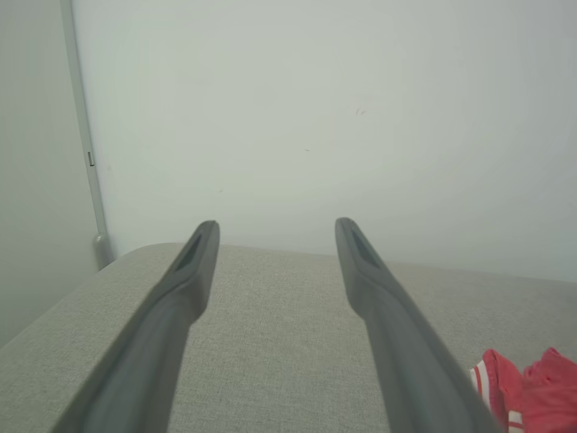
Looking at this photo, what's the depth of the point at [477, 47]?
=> roughly 55.0 cm
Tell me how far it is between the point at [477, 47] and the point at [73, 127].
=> roughly 89.3 cm
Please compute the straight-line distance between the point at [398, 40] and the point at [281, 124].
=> roughly 28.9 cm
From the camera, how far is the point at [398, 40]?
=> roughly 56.6 cm
